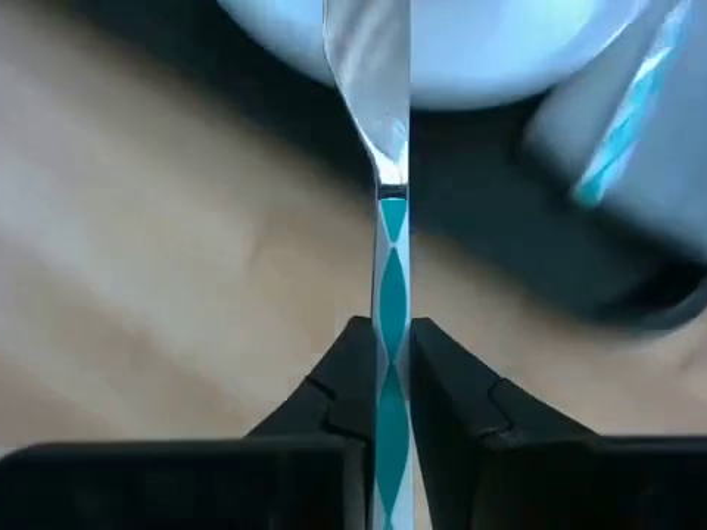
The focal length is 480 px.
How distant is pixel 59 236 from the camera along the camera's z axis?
0.738 ft

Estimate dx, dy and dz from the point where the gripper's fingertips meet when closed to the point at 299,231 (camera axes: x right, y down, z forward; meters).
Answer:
(-0.037, -0.034, 0.127)

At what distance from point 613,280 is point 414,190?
11.4 cm

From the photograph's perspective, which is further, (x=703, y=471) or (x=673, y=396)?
(x=673, y=396)

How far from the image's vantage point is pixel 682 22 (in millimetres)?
257

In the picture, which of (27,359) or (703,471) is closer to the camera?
(703,471)

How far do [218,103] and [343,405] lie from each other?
0.694 ft

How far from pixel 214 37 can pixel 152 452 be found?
0.25m

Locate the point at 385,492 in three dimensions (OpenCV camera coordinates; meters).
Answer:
(0.007, 0.047, 0.099)

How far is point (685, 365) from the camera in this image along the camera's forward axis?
0.25m

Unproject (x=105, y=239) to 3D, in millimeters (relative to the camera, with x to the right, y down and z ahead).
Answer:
(-118, -12, 227)

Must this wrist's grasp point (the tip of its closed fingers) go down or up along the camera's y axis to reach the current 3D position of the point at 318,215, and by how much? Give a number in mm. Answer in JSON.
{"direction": "up", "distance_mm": 42}

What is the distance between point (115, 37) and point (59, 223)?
9.7 centimetres

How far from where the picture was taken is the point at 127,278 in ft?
0.74

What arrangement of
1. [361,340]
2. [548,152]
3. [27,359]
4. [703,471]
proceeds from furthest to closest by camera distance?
[548,152]
[27,359]
[361,340]
[703,471]

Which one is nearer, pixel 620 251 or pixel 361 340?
pixel 361 340

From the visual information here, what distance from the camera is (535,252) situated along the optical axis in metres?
0.24

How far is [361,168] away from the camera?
24.2 cm

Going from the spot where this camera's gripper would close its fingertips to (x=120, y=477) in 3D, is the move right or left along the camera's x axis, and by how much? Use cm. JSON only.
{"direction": "left", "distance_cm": 2.8}

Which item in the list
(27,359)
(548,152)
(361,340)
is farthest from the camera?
(548,152)

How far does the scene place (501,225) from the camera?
24.5 cm

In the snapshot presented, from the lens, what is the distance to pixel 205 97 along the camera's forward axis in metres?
0.24

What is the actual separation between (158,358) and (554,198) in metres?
0.21

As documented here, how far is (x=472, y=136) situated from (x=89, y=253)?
0.20 m

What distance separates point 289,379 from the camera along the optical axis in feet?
0.74

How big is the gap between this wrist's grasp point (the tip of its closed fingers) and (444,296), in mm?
134

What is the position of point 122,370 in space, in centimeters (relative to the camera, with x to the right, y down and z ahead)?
(-10.6, 4.8, 22.0)
